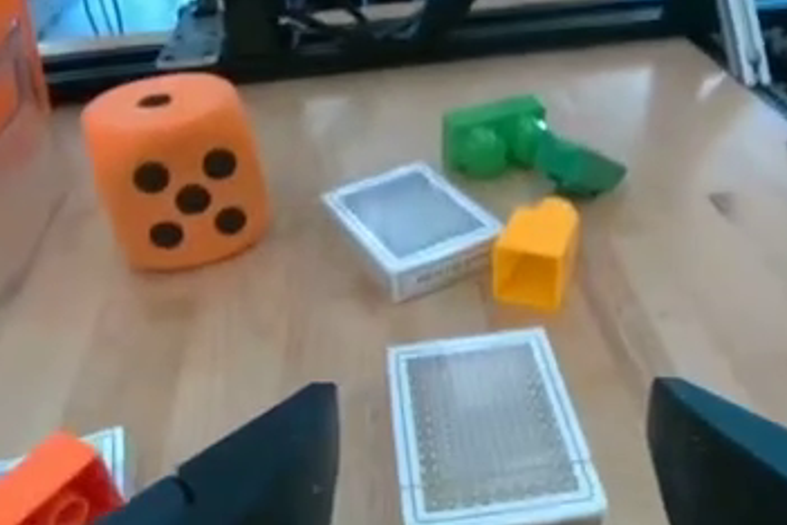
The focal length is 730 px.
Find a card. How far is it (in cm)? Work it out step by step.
Location: (485, 436)
Endpoints: (394, 457), (583, 434)
Span in the image = sqrt((583 - 394)^2 + (457 - 434)^2) = 190 px
Actual span ≈ 6.6 cm
Distance from the camera = focal length * actual span / span in the image = 730 * 6.6 / 190 = 25.4 cm
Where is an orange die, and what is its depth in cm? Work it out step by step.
Location: (173, 169)
Endpoints: (152, 79), (203, 265)
Span in the image = sqrt((203 - 152)^2 + (265 - 79)^2) = 193 px
Actual span ≈ 10.2 cm
Distance from the camera = focal length * actual span / span in the image = 730 * 10.2 / 193 = 38.6 cm
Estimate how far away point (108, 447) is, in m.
0.265
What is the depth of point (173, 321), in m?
0.351
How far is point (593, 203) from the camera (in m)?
0.411
